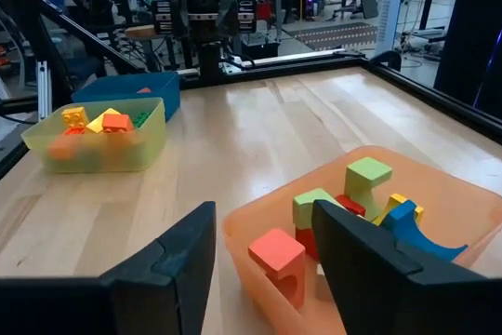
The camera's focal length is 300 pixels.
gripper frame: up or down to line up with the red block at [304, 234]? down
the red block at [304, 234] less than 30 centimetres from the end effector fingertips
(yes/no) yes
